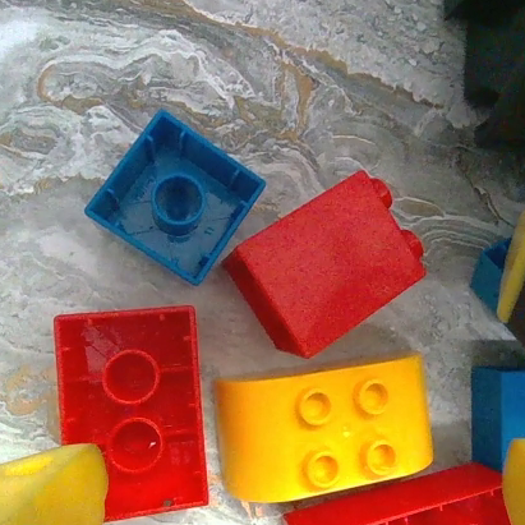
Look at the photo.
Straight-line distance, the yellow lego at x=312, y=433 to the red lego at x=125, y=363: 5.0 cm.
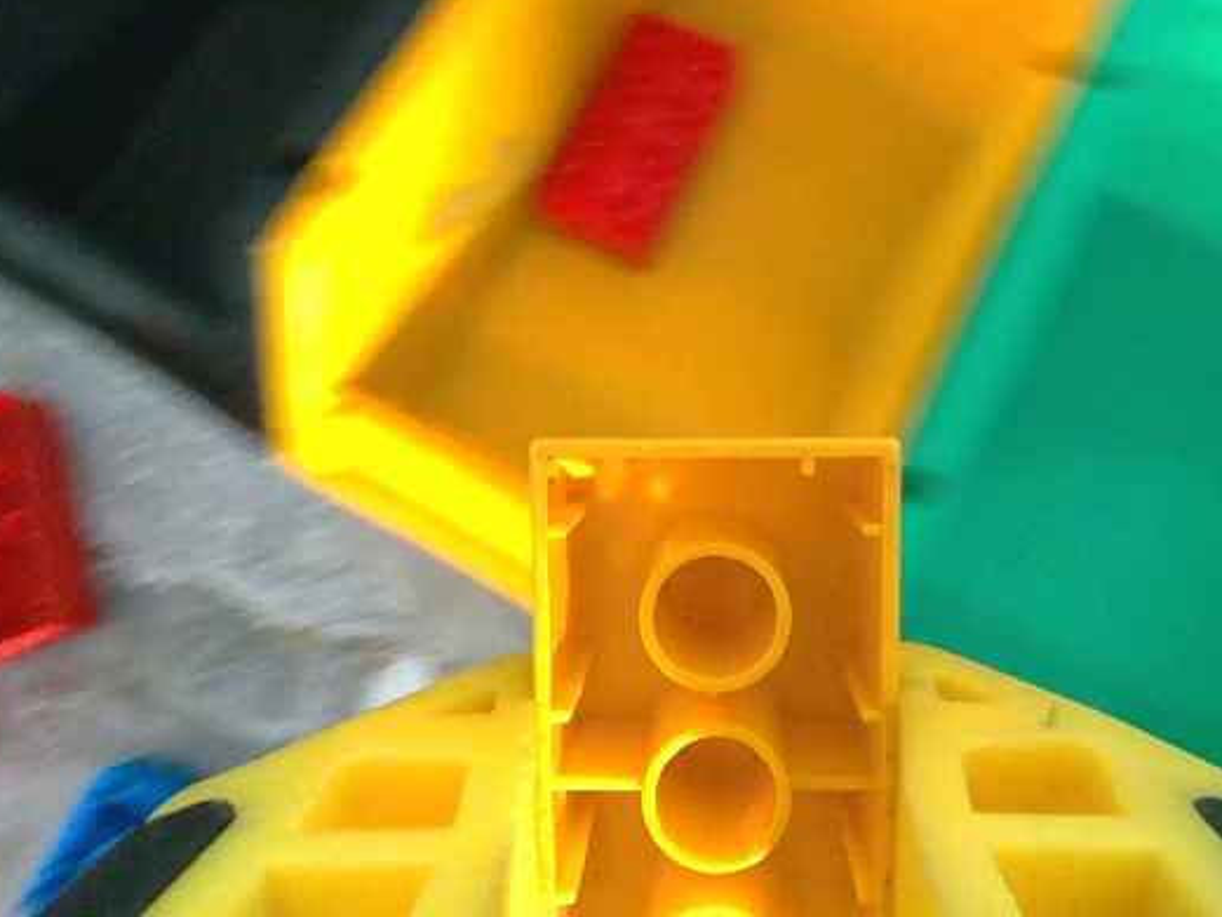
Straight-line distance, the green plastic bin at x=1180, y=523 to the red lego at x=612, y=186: 16.7 cm.
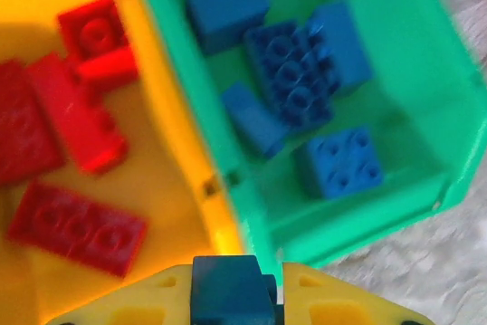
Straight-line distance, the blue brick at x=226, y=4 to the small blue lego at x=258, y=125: 6.9 cm.
